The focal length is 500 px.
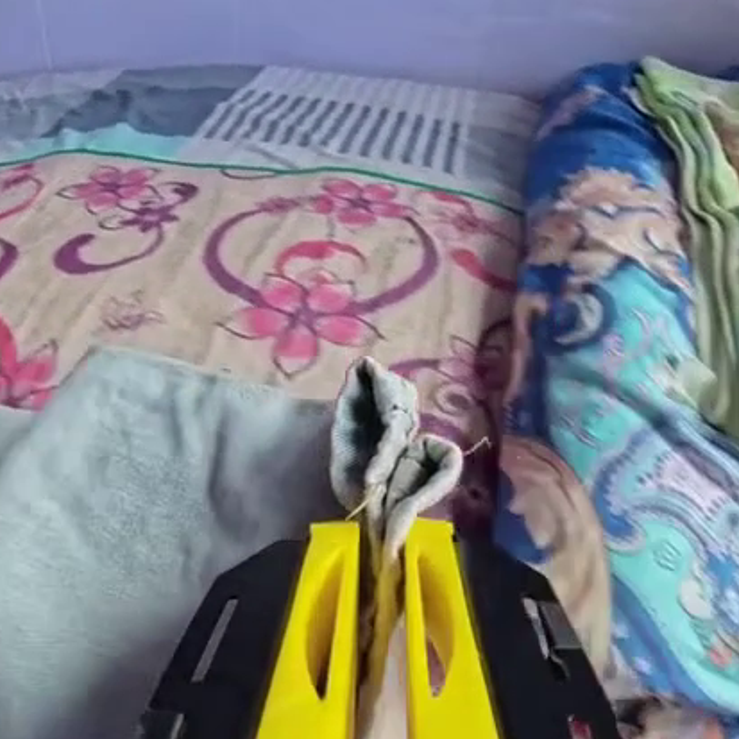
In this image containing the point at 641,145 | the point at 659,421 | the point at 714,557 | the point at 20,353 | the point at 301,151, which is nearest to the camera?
the point at 714,557

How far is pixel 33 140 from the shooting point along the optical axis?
83.7 cm

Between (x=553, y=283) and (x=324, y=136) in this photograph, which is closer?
(x=553, y=283)

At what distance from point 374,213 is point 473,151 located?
0.34m

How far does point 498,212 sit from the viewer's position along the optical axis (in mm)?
685

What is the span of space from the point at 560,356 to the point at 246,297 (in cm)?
30.6

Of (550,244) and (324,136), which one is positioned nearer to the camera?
(550,244)

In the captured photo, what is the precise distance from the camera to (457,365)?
46.5 centimetres

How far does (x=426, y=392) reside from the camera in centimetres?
44.0

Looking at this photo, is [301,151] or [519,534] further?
[301,151]

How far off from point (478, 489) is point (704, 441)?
173 mm

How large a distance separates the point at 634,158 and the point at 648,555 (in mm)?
516

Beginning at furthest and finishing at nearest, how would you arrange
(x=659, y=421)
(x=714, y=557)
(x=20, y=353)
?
1. (x=20, y=353)
2. (x=659, y=421)
3. (x=714, y=557)

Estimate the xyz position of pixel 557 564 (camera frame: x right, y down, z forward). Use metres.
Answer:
(0.109, 0.106, 0.260)

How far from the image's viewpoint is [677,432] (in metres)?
0.30

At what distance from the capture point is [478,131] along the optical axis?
0.93 metres

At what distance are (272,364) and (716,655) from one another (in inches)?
15.85

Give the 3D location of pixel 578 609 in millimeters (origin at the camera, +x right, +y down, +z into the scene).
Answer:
(115, 124, 236)

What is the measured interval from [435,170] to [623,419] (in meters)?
0.58

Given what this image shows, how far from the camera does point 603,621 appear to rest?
22.7 centimetres

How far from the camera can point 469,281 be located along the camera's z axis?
1.807 ft

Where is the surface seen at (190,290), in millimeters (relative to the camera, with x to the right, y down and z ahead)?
(-183, -88, 516)

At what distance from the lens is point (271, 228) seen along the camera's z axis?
1.992 feet
